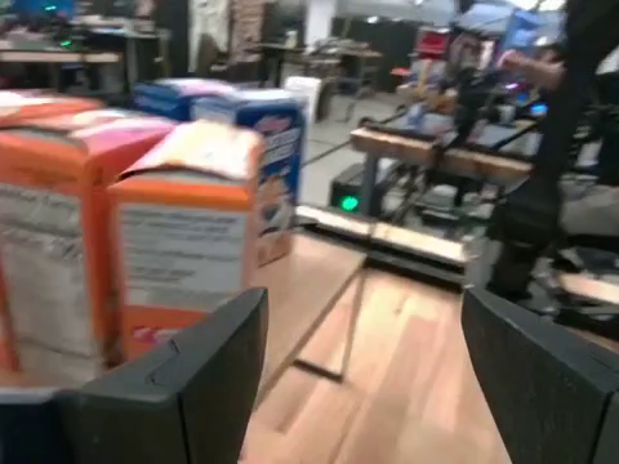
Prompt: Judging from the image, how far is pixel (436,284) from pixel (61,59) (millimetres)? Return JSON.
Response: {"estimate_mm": 3541}

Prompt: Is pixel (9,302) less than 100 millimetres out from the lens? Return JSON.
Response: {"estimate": false}

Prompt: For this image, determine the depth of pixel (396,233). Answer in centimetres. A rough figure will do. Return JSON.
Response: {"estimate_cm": 78}

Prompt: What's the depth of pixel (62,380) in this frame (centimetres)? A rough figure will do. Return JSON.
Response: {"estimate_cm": 19}

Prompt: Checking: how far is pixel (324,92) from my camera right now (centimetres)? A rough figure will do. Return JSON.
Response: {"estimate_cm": 581}

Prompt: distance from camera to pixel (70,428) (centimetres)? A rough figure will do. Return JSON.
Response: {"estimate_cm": 4}

